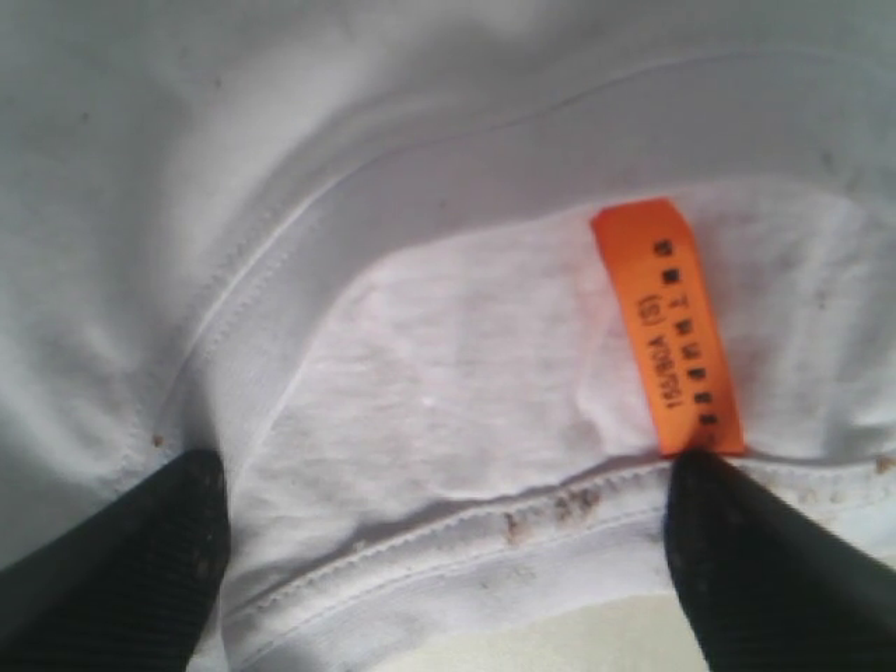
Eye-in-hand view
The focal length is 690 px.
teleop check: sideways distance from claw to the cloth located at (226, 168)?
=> 3.5 centimeters left
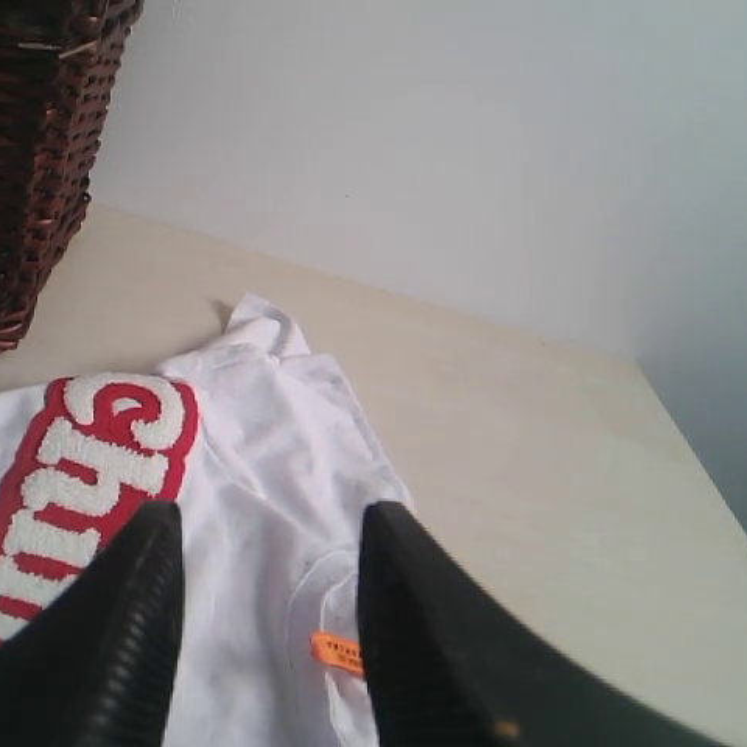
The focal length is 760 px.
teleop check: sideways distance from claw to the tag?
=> 3.4 centimeters right
